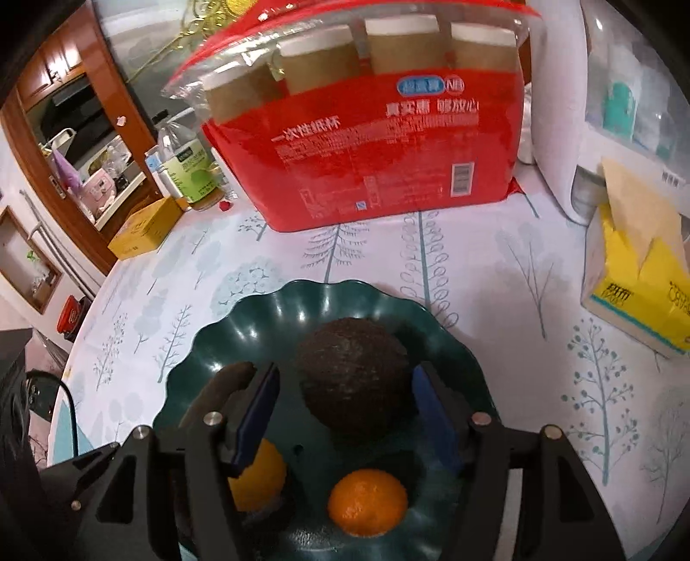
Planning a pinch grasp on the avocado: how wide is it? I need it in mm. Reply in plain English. Measured across, the avocado comes to 55 mm.
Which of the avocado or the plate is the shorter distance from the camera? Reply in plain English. Comparing how far the avocado and the plate are from the camera, the nearer is the avocado.
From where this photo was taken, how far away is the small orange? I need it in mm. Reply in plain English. In camera coordinates, the small orange has a depth of 94 mm.
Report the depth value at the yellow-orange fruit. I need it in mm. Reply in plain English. Along the camera's viewing axis, the yellow-orange fruit is 109 mm out.
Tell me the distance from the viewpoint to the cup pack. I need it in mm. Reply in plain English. The distance between the camera and the cup pack comes out to 187 mm.
